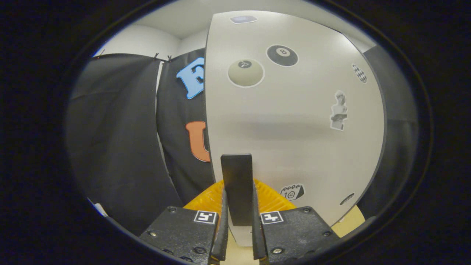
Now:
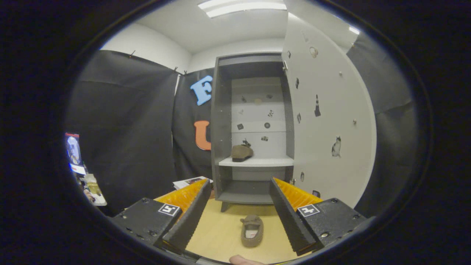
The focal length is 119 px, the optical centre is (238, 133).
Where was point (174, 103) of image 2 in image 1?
[157, 101]
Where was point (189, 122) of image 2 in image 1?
[179, 124]
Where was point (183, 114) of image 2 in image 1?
[172, 113]
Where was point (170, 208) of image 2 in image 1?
on the gripper
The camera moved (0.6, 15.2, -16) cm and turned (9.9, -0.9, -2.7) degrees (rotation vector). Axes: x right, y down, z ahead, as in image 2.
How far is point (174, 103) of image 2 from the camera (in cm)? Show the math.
In image 1: (157, 101)
Lens distortion: too large to triangulate
Depth by eye ≈ 109.8 cm
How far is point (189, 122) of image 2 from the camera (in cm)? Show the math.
In image 1: (179, 124)
Lens distortion: too large to triangulate
Depth by eye ≈ 107.5 cm
